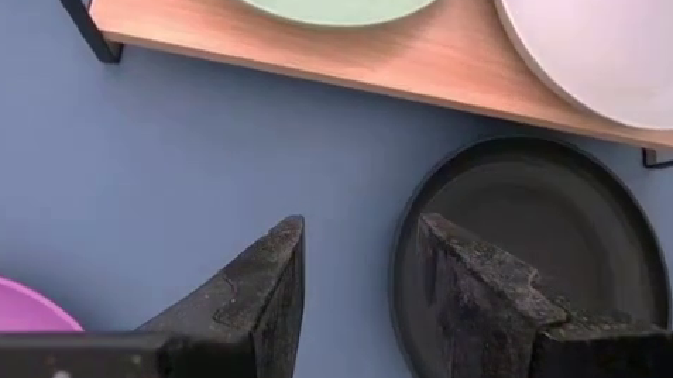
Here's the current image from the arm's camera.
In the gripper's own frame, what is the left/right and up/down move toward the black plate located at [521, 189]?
right by 12.7 centimetres, then down by 7.4 centimetres

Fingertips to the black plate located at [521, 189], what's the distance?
24.8 centimetres

